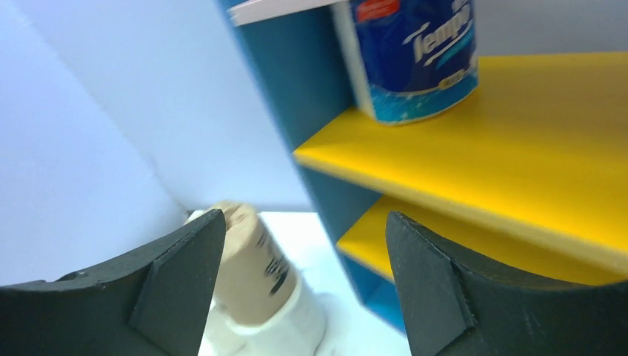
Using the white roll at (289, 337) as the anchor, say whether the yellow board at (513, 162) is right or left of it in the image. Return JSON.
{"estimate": "right"}
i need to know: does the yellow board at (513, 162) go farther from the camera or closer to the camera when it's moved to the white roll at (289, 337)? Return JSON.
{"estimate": "farther"}
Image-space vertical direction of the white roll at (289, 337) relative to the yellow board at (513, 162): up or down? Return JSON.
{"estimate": "down"}
